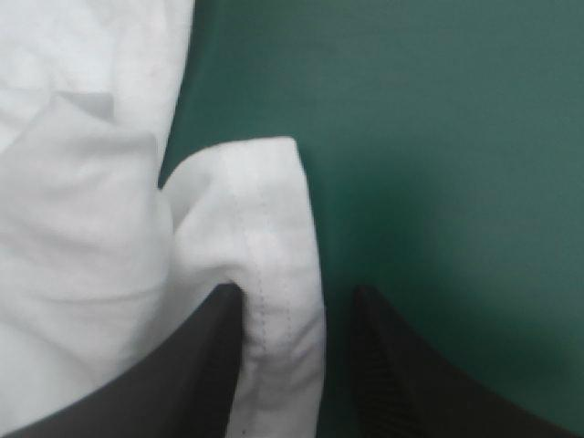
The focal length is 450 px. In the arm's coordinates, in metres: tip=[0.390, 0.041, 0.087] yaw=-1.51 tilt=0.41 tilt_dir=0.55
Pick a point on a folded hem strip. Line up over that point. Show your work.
Folded hem strip: pixel (274, 236)
Where the gripper would land: (295, 316)
Error right in the picture ≈ -0.005 m
Error up in the picture ≈ 0.022 m
Picture right, in the arm's axes = (cos(yaw), sin(yaw)) = (cos(-1.51), sin(-1.51)) = (0.061, -0.998)
Picture up, in the arm's axes = (-sin(yaw), cos(yaw)) = (0.998, 0.061)
Move = error right × picture right + error up × picture up = -0.005 × (0.061, -0.998) + 0.022 × (0.998, 0.061) = (0.022, 0.006) m
New position = tip + move = (0.390, 0.041) + (0.022, 0.006) = (0.412, 0.047) m
Distance to move = √(0.022² + 0.006²) = 0.023 m
Already lined up (within 0.02 m)? 0.023 ≥ 0.02, so no
